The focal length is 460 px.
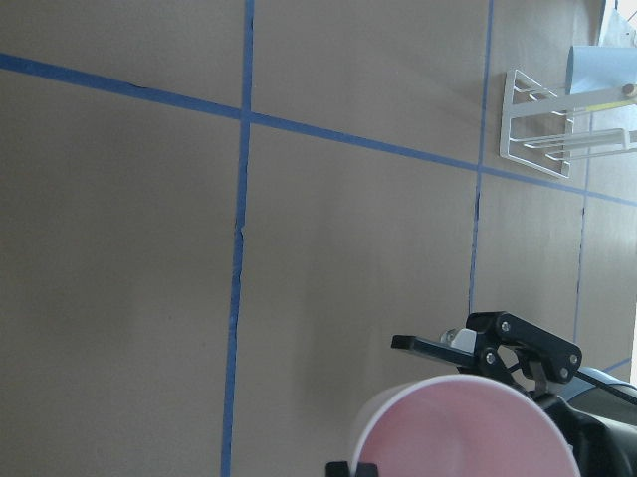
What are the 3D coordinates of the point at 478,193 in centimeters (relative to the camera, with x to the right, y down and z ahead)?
(23.1, -7.0, 67.1)

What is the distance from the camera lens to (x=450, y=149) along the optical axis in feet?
2.04

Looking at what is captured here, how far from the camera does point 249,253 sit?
0.42m

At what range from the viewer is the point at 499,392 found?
0.743 feet

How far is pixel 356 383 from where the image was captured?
0.53 m

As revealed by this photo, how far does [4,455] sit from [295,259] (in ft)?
0.90

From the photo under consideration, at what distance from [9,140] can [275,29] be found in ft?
0.80

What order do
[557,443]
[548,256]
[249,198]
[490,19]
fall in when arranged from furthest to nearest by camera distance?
[548,256] → [490,19] → [249,198] → [557,443]

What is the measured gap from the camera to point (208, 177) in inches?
15.53

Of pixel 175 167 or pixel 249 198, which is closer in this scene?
pixel 175 167

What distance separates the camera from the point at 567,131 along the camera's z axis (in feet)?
2.79

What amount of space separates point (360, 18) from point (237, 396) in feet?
1.34

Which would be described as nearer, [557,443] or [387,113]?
[557,443]

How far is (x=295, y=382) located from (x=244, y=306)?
0.10 meters

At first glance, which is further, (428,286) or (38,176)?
(428,286)

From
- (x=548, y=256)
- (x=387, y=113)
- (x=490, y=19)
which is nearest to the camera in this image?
(x=387, y=113)

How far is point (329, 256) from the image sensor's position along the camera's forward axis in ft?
1.61

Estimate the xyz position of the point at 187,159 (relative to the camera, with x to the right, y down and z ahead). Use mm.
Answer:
(-108, -67, 381)

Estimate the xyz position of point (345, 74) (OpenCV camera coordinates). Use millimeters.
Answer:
(28, -177, 489)

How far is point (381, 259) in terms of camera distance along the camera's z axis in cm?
54.4

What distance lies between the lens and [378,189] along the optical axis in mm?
534

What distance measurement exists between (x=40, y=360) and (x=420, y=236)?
42.9cm

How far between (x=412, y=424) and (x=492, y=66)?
0.59 metres
